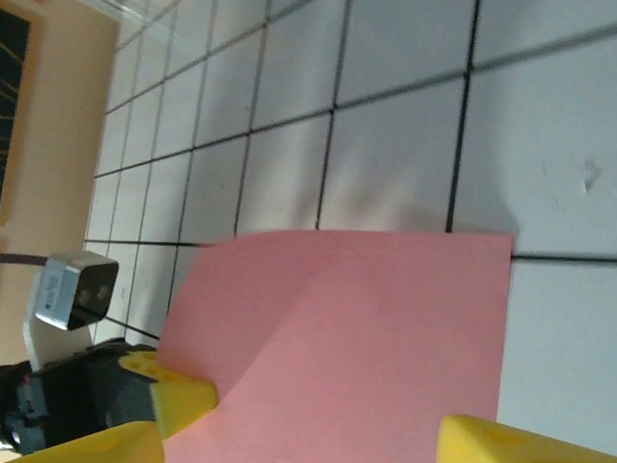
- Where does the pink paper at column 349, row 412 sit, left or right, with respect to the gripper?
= right
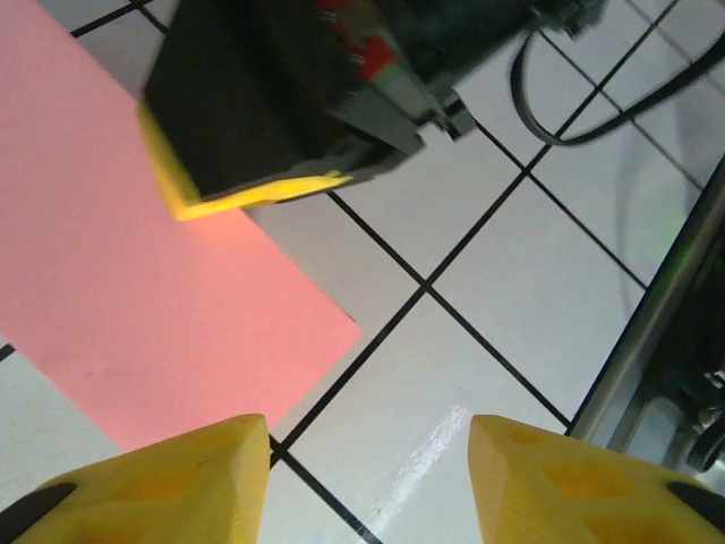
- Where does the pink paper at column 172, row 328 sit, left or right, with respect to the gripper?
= left
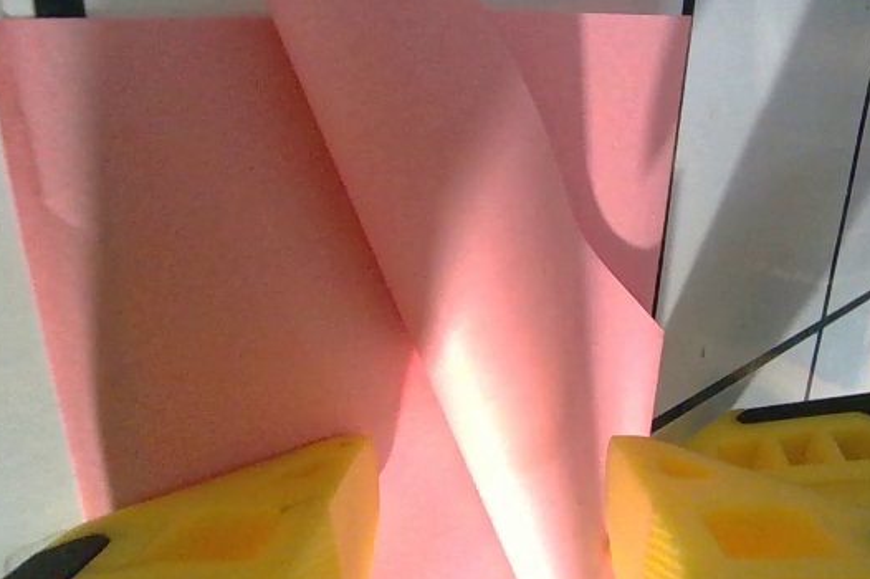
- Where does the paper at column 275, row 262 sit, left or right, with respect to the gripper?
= left
